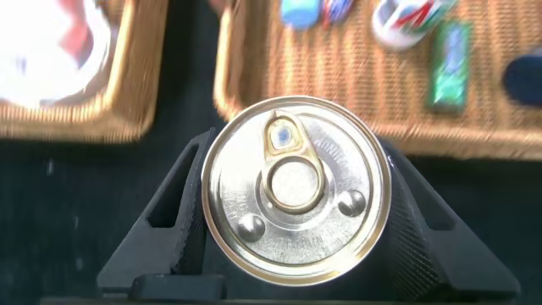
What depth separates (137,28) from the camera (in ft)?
0.705

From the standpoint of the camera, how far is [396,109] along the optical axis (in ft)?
0.844

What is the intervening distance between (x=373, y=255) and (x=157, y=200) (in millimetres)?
206

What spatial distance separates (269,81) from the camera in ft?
0.856

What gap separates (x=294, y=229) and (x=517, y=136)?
19.1cm

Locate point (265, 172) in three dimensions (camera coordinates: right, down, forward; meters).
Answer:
(-0.001, 0.006, 0.100)

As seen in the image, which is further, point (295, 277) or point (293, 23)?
point (293, 23)

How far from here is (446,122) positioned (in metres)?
0.254

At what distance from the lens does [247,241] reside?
0.097m

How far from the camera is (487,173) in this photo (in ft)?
0.819

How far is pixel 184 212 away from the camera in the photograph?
89 mm

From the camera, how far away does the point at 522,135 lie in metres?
0.189

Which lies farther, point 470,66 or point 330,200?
point 470,66

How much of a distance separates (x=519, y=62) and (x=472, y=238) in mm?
240

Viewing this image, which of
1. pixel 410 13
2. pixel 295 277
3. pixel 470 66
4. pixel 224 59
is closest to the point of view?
pixel 295 277

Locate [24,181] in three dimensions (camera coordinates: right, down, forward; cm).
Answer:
(-22.2, 2.4, 24.8)

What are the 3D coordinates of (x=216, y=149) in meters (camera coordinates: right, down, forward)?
(-0.020, -0.002, 0.104)

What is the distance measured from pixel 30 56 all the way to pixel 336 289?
12.66 inches

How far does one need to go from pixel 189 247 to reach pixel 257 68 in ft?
0.693

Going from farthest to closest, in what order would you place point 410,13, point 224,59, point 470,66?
point 470,66 > point 410,13 > point 224,59

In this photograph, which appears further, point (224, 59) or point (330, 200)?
point (224, 59)

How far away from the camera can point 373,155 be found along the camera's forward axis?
0.335 feet

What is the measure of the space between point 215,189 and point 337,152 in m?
0.047
